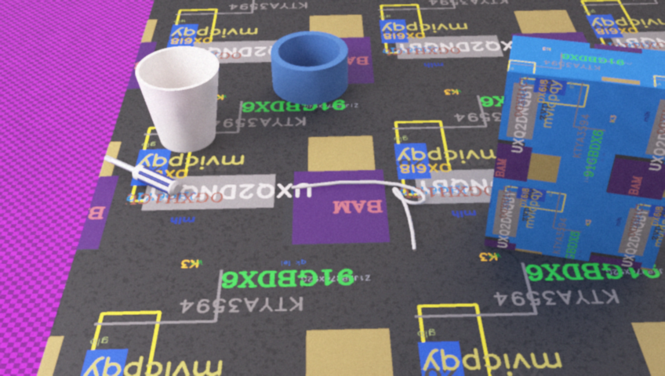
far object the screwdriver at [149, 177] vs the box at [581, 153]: The screwdriver
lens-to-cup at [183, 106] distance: 0.903 m
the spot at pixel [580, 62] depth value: 0.708 m
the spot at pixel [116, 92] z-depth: 2.298 m
